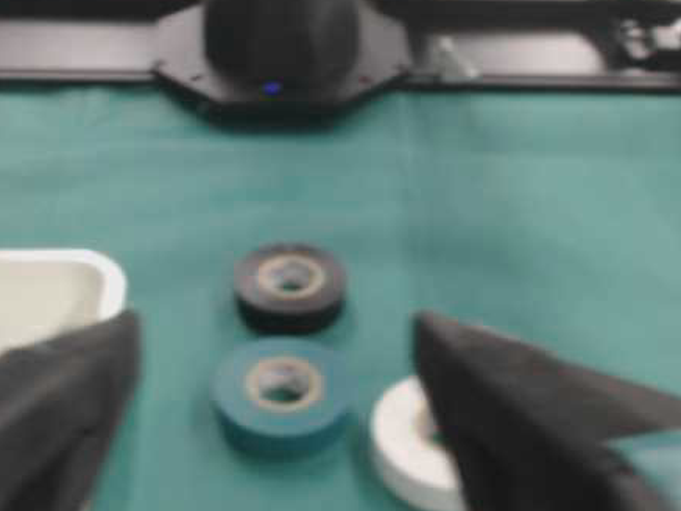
> How far away from the viewer does the black tape at <253, 290> sit (centimeters)? Digits only.
56.9
> what is distance of the spot at pixel <17, 239> to the camera
Use centimeters. Digits only.
63.0
> How far is the spot at pixel <385, 253> located from the black tape at <253, 290> (centimeters)? Digits only.
10.4
> Tell me how far it is between the spot at pixel <466, 281> and the spot at pixel <391, 472>. Use centimeters. Digits only.
17.5
> Please tell me the depth of the spot at pixel <391, 472> as seen from the camera. Use centimeters. Digits only.
47.3
> Say the depth of the spot at pixel <251, 500>. Use centimeters. Digits only.
47.1
> Work out how far the spot at pixel <385, 253> is from the camera's viewpoint. Use centimeters. Digits only.
63.3
> The spot at pixel <466, 281> — depth (centimeters)? Digits only.
61.5
